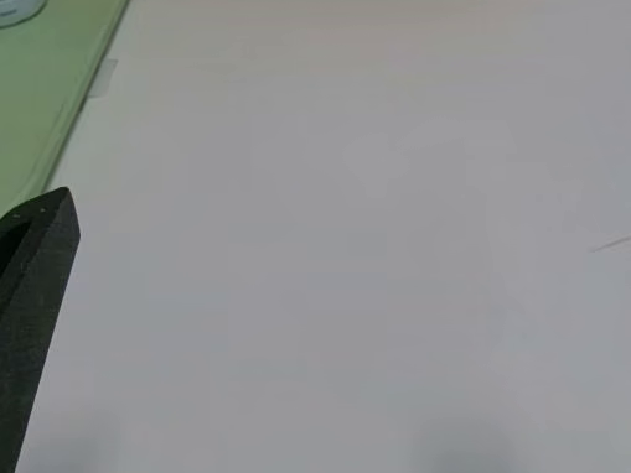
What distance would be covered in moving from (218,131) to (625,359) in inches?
6.88

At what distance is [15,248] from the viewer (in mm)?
102

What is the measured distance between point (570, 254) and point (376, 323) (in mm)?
73

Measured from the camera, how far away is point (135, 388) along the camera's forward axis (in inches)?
9.02

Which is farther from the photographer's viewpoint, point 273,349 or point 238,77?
point 238,77

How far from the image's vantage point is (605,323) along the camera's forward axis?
245 millimetres

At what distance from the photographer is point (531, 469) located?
20.8 centimetres

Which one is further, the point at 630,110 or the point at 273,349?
the point at 630,110

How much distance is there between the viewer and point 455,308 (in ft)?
0.820

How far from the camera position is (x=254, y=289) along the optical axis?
0.844ft

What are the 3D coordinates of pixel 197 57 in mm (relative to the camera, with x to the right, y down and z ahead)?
(-54, -81, 366)

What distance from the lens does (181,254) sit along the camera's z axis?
0.269m

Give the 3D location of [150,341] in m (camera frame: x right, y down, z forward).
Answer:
(-0.050, 0.032, 0.242)

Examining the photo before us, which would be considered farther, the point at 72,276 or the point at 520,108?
the point at 520,108

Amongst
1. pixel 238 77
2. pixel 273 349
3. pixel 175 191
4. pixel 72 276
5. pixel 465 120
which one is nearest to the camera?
pixel 273 349

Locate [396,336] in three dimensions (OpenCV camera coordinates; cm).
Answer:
(2.4, 3.0, 24.2)

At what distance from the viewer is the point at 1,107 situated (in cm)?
33.5

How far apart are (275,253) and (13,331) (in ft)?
0.580

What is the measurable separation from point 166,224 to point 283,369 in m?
0.077

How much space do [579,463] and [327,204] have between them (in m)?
0.124

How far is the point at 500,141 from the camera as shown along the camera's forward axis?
12.45 inches

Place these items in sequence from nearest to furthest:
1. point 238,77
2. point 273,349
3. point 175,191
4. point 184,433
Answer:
point 184,433
point 273,349
point 175,191
point 238,77

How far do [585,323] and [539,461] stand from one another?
53 mm
